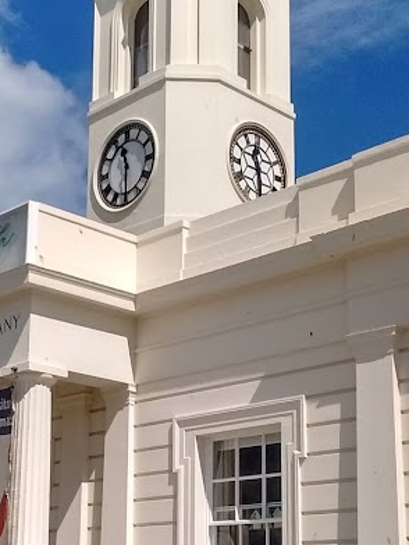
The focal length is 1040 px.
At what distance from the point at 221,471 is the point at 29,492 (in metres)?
1.92

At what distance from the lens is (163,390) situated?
34.8 ft

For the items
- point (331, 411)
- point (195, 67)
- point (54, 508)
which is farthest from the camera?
point (195, 67)

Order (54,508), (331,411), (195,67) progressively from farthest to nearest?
(195,67) → (54,508) → (331,411)

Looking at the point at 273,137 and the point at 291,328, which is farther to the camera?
the point at 273,137

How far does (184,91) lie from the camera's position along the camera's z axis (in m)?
13.4

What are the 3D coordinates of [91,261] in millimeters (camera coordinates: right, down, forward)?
(-1185, -115, 10865)

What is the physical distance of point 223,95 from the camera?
13566 millimetres

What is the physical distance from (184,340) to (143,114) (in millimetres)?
4176

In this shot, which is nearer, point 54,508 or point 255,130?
point 54,508

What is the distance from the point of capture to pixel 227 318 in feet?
33.6

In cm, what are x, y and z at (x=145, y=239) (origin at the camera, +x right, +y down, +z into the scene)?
(-65, -36, 1140)

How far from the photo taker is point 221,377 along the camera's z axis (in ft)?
33.2

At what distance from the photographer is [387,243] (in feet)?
29.0

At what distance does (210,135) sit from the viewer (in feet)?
43.8

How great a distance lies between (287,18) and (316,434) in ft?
25.2

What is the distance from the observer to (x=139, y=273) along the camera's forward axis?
11.3 meters

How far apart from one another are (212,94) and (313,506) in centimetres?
631

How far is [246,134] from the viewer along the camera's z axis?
45.4ft

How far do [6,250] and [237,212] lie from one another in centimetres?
238

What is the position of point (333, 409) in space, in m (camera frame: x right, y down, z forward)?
(1.12, 1.19, 9.03)

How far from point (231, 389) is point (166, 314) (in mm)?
1322

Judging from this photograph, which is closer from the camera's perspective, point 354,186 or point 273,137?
point 354,186
